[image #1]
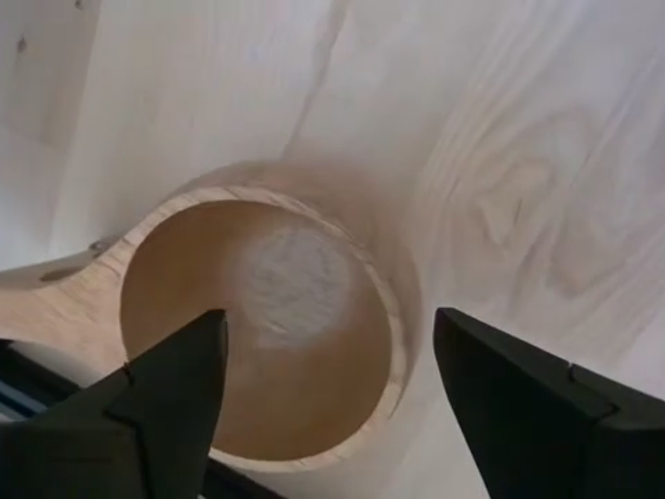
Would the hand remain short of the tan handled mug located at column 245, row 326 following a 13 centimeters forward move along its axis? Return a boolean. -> False
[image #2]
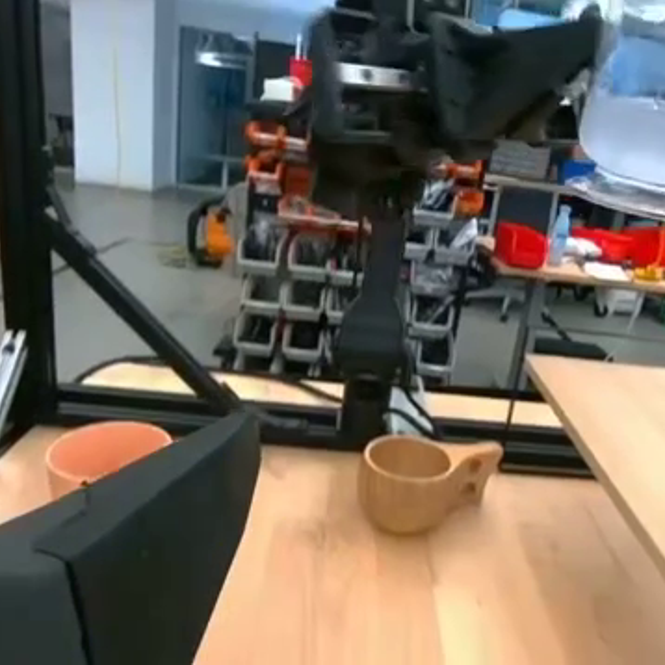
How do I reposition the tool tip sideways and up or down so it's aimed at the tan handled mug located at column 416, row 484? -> Approximately 1.3 centimeters to the left and 26.0 centimeters down.
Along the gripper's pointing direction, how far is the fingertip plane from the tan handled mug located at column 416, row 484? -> Around 36.2 centimeters to go.
